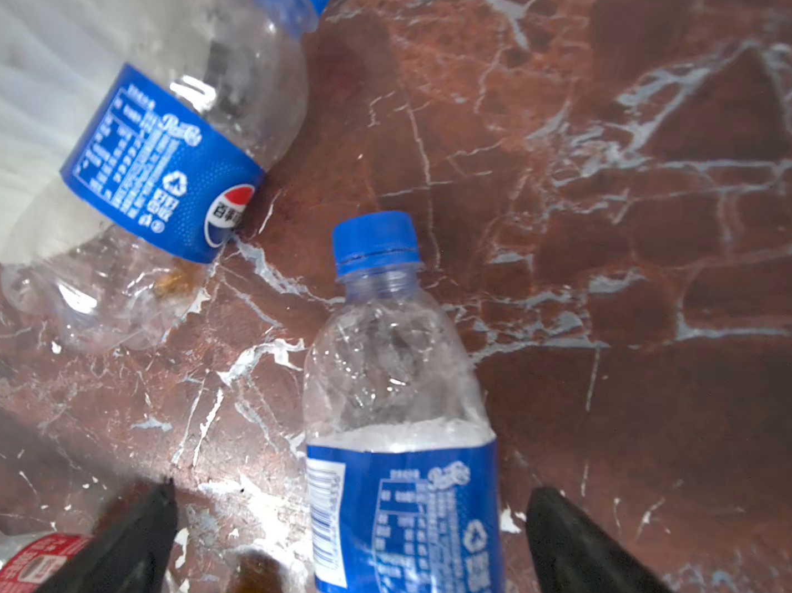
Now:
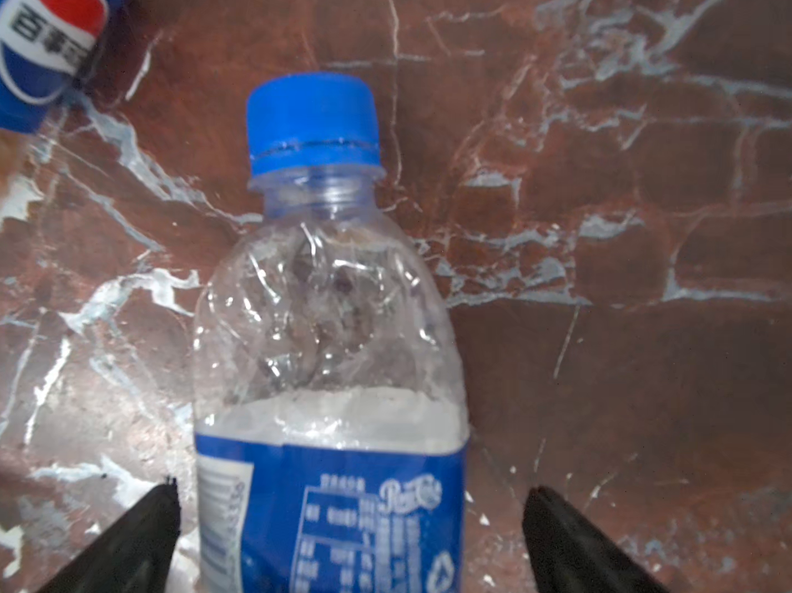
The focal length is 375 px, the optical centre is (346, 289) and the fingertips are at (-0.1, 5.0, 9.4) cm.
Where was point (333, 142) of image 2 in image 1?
[386, 251]
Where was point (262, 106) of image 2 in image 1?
[342, 234]
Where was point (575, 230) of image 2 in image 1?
[585, 288]
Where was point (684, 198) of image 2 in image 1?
[678, 254]
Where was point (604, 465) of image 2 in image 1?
[650, 491]
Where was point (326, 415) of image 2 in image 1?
[392, 430]
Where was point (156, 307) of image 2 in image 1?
[276, 366]
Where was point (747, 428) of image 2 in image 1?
out of view
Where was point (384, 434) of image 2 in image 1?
[430, 438]
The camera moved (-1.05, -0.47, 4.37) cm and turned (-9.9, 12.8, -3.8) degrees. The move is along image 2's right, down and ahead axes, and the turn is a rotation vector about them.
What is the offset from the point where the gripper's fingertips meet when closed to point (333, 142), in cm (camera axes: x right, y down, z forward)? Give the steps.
Match in image 1: (386, 251)
Lens distortion: small, but non-square pixels can throw off triangulation
Depth: about 7.8 cm
Right of the camera: about -0.3 cm
Down from the camera: about -2.9 cm
From the fingertips = (right, down, depth) - fingertips = (-0.3, -2.9, 7.8) - (-0.1, 5.0, 9.4) = (-0.2, -7.9, -1.6) cm
Between the fingers? no
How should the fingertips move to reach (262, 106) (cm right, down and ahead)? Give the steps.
Match in image 1: (342, 234)
Lens distortion: small, but non-square pixels can throw off triangulation
Depth: about 7.9 cm
Right of the camera: about -1.7 cm
Down from the camera: about -3.6 cm
From the fingertips = (right, down, depth) - fingertips = (-1.7, -3.6, 7.9) - (-0.1, 5.0, 9.4) = (-1.6, -8.6, -1.5) cm
Between the fingers? no
